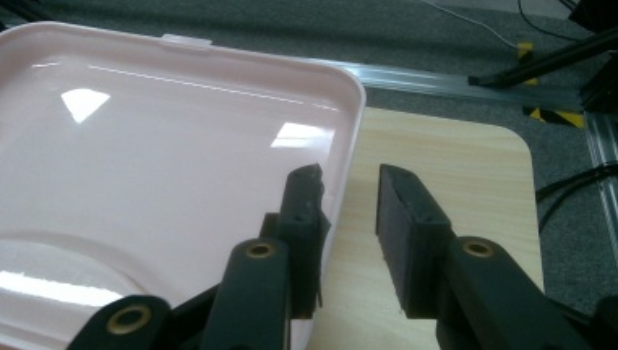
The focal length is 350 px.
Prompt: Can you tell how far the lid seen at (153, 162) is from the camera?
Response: Around 19.3 cm.

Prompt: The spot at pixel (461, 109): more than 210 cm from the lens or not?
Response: No.

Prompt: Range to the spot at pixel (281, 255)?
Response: Around 6.9 cm.

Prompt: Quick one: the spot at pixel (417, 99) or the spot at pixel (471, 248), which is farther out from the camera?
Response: The spot at pixel (417, 99).

